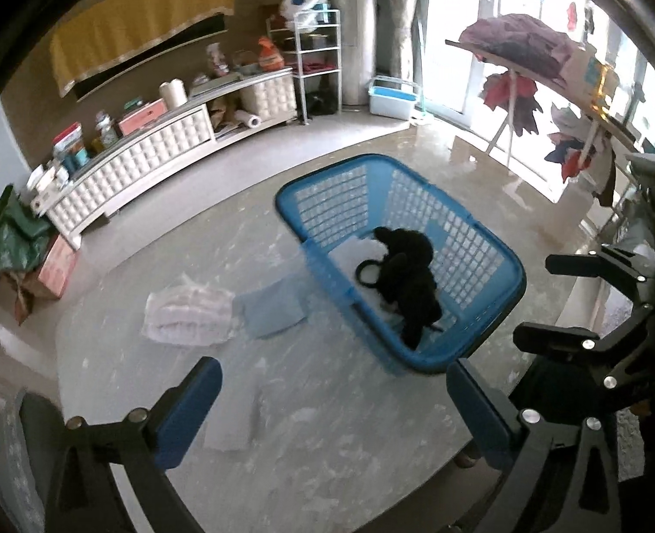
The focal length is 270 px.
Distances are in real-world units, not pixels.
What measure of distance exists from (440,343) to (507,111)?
946mm

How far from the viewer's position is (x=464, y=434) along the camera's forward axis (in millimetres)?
246

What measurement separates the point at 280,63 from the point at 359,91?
26.01 inches

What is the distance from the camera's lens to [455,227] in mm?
293

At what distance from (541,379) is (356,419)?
24.7 centimetres

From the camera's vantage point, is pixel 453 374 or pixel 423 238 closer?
pixel 453 374

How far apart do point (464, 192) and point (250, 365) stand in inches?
20.48

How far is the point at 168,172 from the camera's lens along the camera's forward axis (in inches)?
52.15

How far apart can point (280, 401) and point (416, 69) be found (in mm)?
2271

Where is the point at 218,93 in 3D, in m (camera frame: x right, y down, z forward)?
(-0.627, -1.001, 1.203)

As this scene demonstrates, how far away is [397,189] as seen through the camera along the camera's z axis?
35.5cm

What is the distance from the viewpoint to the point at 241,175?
1.33m

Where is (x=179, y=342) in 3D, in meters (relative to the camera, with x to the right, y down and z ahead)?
(-0.215, 0.107, 0.332)

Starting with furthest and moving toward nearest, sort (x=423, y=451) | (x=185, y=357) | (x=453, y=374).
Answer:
(x=185, y=357), (x=423, y=451), (x=453, y=374)

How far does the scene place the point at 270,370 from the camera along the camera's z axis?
0.31 meters

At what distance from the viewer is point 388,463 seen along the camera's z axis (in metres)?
0.24

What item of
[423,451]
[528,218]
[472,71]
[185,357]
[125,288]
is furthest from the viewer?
[472,71]

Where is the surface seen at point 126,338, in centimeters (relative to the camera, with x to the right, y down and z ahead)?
(-33.9, 11.5, 34.0)

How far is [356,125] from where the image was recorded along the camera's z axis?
5.324 ft

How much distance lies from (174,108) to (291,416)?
155.1 cm

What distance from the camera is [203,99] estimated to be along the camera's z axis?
3.822ft

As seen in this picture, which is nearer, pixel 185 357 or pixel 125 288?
pixel 185 357

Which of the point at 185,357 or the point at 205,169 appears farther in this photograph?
the point at 205,169
